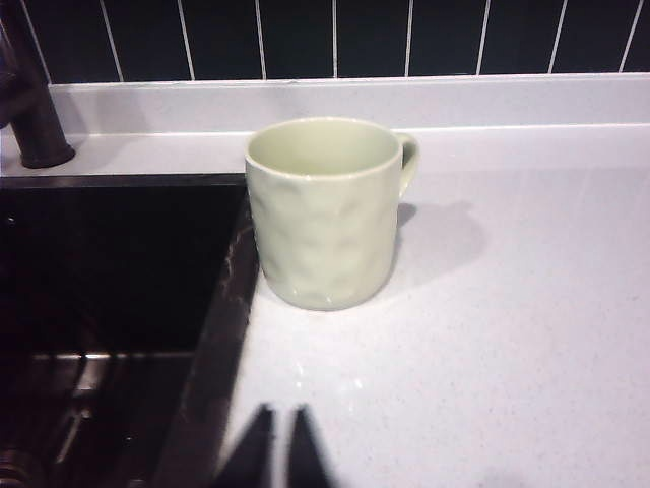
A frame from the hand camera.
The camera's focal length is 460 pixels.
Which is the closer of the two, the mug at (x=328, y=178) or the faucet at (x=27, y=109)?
mug
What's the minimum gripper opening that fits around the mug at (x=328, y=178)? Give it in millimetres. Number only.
86
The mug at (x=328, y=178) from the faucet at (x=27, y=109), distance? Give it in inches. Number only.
13.8
